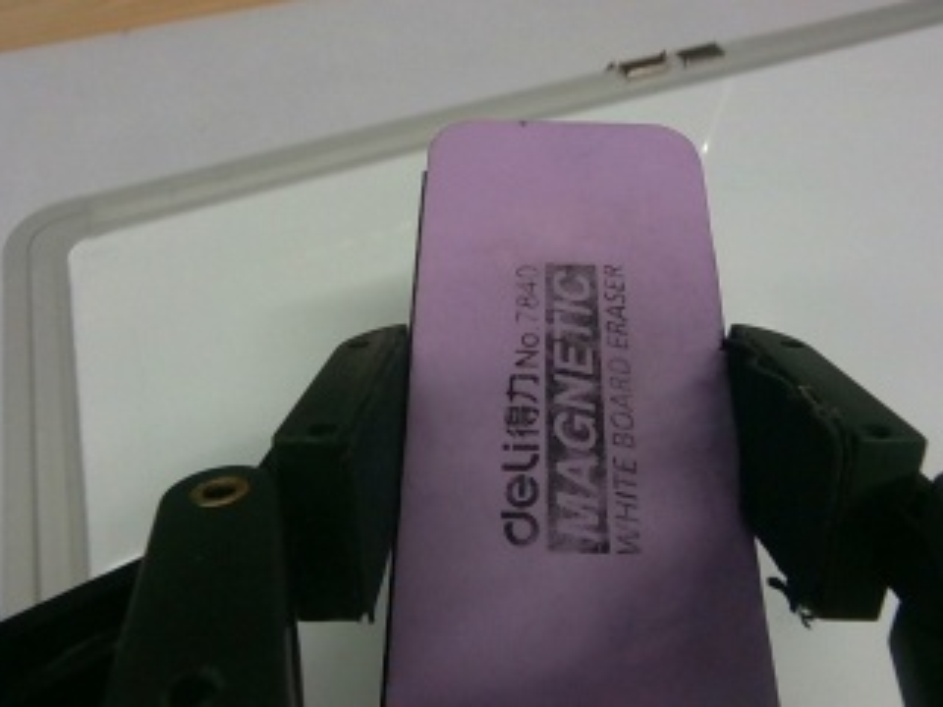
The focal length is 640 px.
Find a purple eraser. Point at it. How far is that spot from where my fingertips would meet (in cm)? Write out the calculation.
Where the fingertips would meet: pixel (561, 396), depth ≈ 11.4 cm
Purple eraser: pixel (579, 596), depth ≈ 7.7 cm
Forward = object depth - fingertip depth = 7.7 - 11.4 = -3.7 cm
Right of the fingertips ≈ -0.1 cm
Down from the fingertips ≈ 2.2 cm
Distance = √(forward² + right² + down²) = √((-3.7)² + (-0.1)² + 2.2²) = 4.3 cm
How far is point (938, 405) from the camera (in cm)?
17.8
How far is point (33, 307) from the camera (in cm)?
18.7
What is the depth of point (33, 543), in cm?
15.6
